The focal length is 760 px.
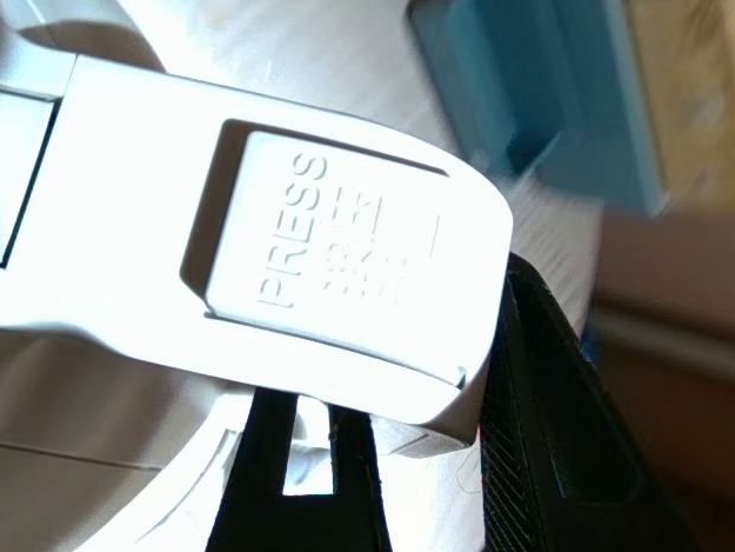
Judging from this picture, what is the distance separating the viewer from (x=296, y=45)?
38.5 cm

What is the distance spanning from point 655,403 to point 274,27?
76.2cm

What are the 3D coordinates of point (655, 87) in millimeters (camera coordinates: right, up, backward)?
(160, 104, -423)

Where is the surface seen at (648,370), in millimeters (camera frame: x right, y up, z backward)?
(346, -117, -931)

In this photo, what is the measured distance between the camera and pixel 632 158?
1.505 ft

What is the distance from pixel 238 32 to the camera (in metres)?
0.36

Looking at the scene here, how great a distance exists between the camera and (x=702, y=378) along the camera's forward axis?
0.88 m

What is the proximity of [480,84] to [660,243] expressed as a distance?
0.42 meters

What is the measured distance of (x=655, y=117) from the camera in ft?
1.43

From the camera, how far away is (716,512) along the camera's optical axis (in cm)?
102.0

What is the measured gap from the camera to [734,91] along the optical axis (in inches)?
15.81

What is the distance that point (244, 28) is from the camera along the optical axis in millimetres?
362

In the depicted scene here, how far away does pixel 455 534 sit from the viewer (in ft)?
1.72

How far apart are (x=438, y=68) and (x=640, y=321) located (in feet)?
1.85

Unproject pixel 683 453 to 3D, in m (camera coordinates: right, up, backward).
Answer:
(0.414, -0.234, -0.987)

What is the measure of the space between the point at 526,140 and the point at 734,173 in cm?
12.5
